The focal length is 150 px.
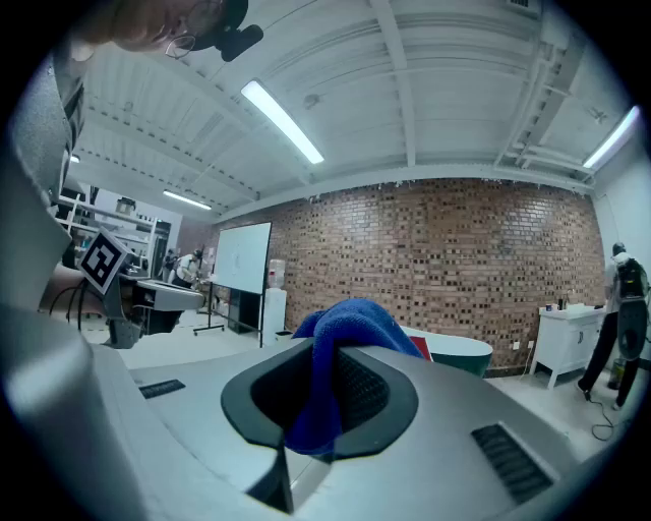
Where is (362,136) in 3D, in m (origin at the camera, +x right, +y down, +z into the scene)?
(0.607, -1.873, 1.914)

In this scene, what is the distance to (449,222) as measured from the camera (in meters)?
1.700

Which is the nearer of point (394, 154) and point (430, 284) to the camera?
point (430, 284)

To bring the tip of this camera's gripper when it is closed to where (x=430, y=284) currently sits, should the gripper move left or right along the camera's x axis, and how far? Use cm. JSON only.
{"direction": "right", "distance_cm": 138.6}

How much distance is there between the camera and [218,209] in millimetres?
4624

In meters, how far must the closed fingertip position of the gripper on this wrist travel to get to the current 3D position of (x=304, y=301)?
2.537

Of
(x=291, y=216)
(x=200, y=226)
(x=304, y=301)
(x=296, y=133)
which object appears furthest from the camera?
(x=200, y=226)

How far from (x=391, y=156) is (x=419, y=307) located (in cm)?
243.2

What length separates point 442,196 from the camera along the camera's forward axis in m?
1.776

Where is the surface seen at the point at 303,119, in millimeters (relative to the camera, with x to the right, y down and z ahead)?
(-263, -1979, 1698)

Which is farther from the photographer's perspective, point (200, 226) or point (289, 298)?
point (200, 226)

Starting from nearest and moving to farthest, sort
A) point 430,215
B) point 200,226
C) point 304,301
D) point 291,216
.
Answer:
1. point 430,215
2. point 304,301
3. point 291,216
4. point 200,226

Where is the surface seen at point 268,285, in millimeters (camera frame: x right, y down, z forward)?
(-971, 441, 2640)

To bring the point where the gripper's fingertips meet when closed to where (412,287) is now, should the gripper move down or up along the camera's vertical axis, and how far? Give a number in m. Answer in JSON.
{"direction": "down", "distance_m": 0.293}

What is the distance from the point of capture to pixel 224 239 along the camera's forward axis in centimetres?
249.8

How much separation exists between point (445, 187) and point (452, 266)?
115.6 centimetres

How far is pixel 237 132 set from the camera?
1887 mm

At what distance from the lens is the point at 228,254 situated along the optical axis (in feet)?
7.722

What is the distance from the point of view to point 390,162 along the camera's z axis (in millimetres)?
2341

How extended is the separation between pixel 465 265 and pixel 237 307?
3.721 m

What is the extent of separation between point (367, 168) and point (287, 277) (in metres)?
2.563

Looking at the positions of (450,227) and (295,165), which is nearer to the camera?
(450,227)

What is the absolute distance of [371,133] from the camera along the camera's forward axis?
71.99 inches

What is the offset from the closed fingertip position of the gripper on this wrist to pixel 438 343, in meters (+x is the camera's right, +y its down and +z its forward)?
(1.254, 0.832, 1.191)

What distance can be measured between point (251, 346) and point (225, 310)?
118.1cm

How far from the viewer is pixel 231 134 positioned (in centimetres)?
191.0

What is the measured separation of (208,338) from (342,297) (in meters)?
2.395
